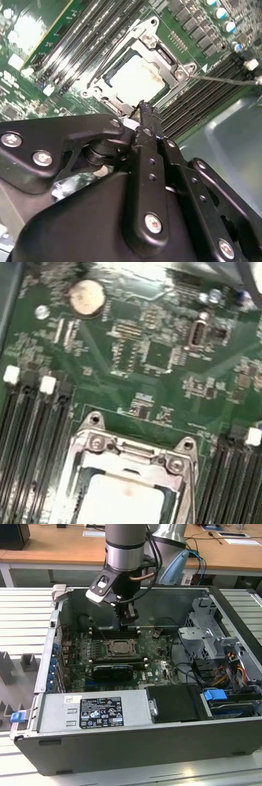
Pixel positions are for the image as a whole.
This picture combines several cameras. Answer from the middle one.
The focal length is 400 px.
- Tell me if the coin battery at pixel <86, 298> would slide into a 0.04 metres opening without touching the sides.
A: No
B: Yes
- B
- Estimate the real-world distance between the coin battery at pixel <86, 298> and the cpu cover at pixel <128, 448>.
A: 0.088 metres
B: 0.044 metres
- A
